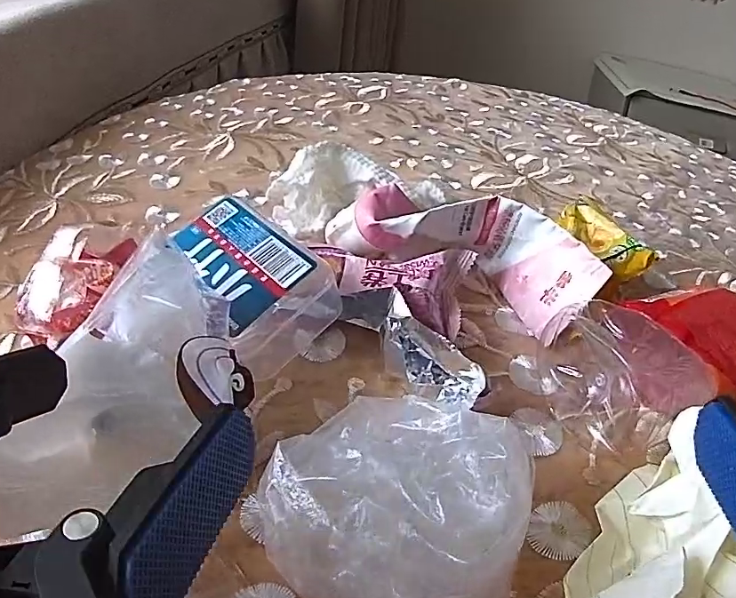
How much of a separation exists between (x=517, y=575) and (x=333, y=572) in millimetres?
67

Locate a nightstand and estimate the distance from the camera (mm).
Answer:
[681, 111], 1037 mm

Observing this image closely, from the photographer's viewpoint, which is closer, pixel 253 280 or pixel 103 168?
pixel 253 280

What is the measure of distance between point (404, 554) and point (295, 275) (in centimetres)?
12.6

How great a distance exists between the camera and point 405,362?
22.3cm

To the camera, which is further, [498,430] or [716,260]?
[716,260]

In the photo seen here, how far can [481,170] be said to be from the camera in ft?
1.341

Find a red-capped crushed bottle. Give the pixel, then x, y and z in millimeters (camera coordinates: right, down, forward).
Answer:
(681, 351), at (124, 23, 193)

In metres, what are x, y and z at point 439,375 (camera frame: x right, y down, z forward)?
(0.027, 0.030, 0.209)

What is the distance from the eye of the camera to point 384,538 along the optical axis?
0.140m

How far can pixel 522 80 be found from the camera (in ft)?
4.651

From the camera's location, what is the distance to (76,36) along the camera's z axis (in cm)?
44.3

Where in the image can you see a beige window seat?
[32,49]

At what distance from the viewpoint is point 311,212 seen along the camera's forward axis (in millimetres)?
298

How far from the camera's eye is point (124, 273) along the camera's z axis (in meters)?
0.200

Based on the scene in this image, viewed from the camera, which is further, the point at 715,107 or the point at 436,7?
the point at 436,7

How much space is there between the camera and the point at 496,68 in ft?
4.637

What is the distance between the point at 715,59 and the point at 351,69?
106.6cm

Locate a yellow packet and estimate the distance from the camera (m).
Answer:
(605, 235), 0.276 m

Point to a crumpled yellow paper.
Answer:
(663, 546)

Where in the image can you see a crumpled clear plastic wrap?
[396,511]

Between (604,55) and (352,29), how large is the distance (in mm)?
771

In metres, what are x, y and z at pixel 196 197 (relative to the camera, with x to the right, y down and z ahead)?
(-0.119, -0.066, 0.355)
